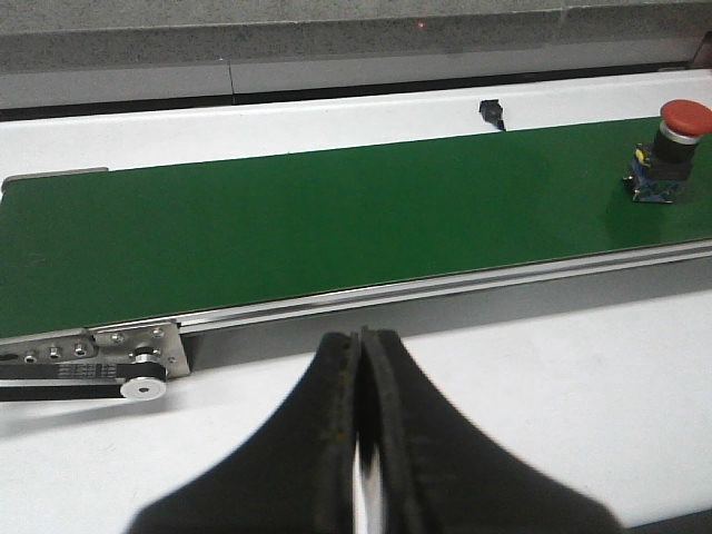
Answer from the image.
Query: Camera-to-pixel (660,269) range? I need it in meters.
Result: 0.478 metres
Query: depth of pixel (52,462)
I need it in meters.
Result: 0.352 metres
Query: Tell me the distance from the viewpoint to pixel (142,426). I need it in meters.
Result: 0.370 metres
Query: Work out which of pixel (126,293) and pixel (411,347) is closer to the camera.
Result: pixel (126,293)
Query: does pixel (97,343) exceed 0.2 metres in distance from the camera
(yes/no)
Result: yes
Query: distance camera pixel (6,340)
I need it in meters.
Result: 0.329 metres
